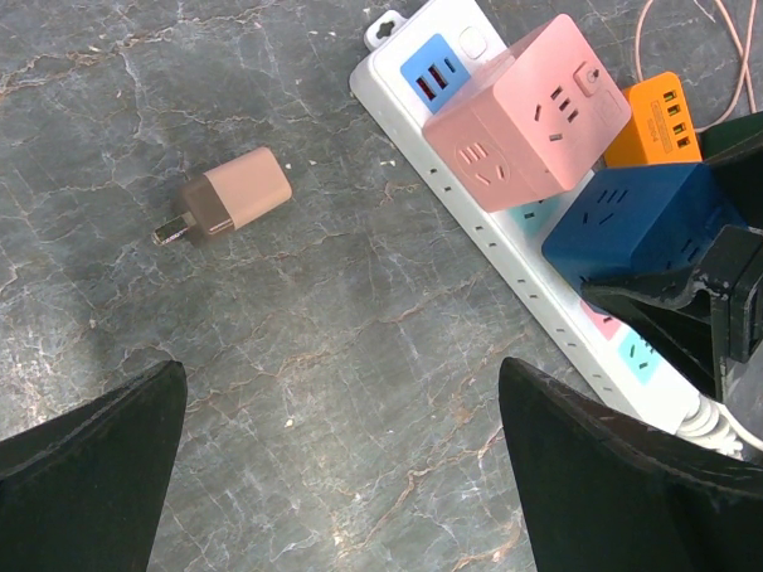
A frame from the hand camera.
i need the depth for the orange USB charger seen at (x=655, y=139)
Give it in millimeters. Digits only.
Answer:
341
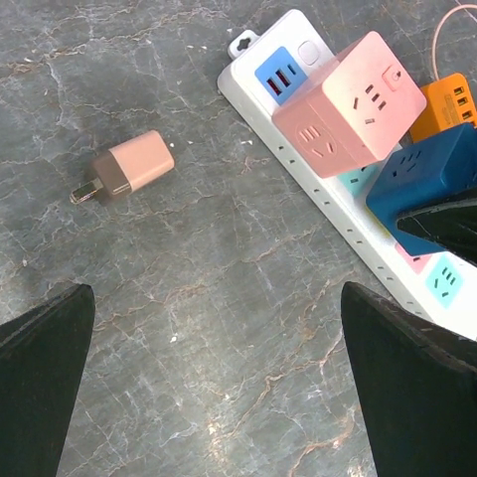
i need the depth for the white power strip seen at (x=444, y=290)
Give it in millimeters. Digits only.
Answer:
349
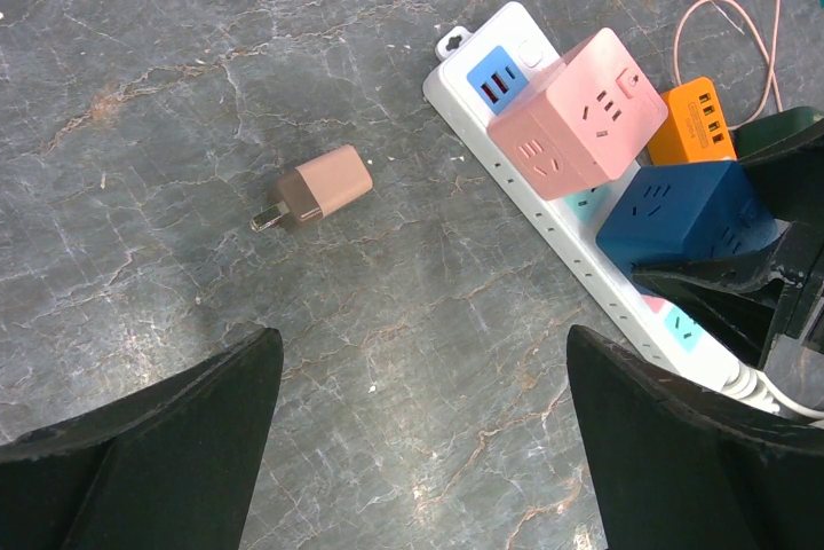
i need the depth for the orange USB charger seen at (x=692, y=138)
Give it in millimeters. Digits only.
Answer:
353
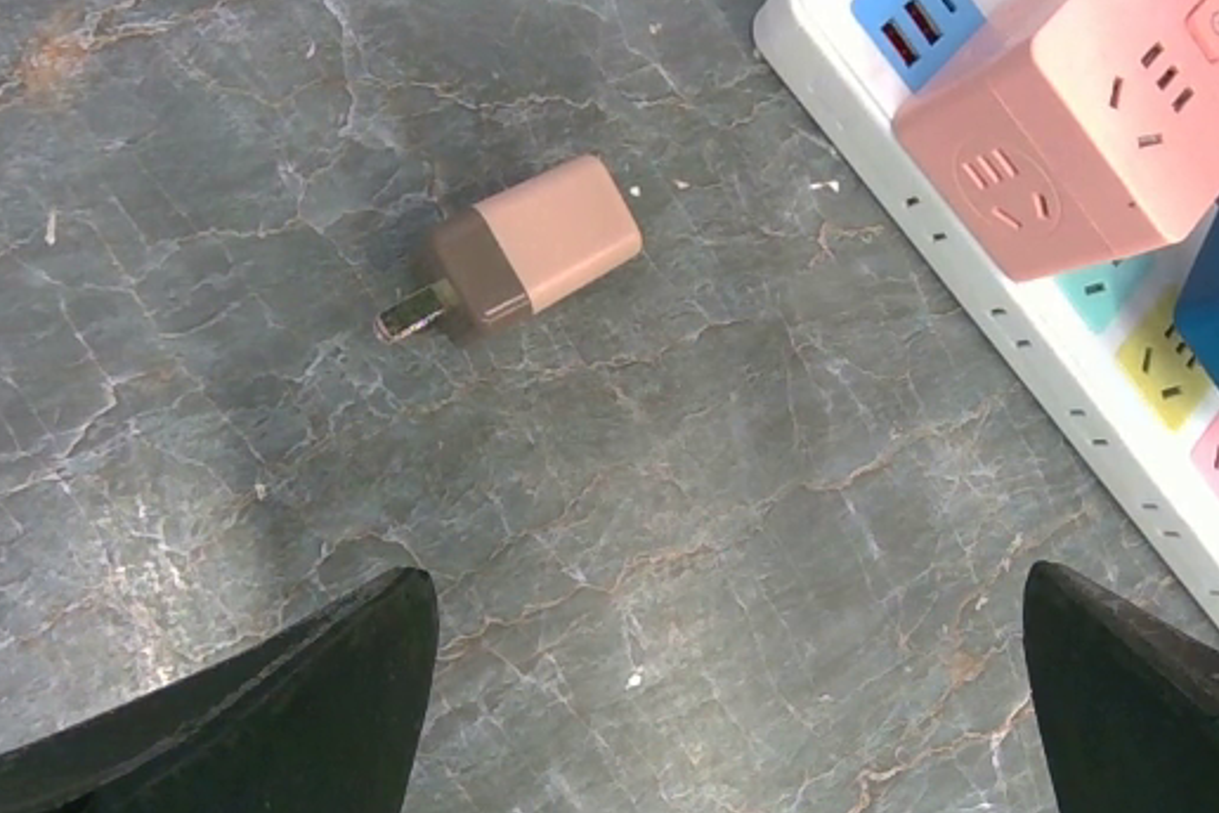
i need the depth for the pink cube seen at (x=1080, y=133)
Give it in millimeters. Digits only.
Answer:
224
